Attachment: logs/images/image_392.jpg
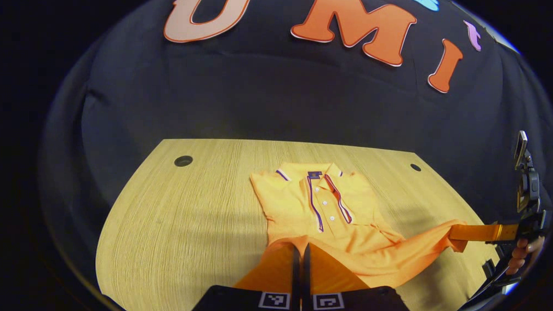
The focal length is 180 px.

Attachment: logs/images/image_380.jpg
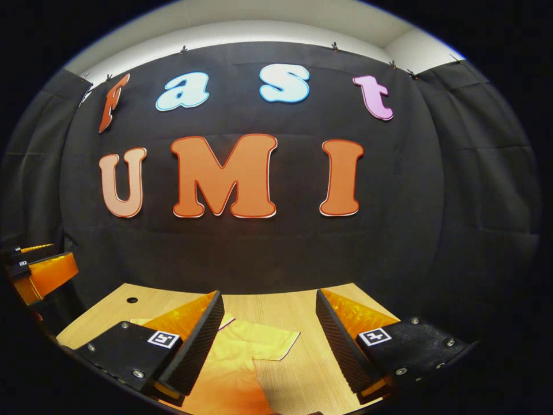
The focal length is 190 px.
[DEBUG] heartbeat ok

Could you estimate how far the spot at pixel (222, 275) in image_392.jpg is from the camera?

Roughly 19.9 centimetres.

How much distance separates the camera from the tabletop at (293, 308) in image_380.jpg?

Estimated at 56.3 centimetres.

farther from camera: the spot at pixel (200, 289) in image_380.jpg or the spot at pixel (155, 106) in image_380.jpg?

Probably the spot at pixel (200, 289) in image_380.jpg.

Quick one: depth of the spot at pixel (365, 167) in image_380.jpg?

About 65.2 centimetres.

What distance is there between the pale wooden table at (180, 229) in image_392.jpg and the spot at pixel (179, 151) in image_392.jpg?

Approximately 32.5 centimetres.

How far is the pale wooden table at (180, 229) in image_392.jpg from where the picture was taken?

Roughly 26.8 centimetres.

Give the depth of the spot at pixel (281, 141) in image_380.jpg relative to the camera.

I'd say 59.3 centimetres.

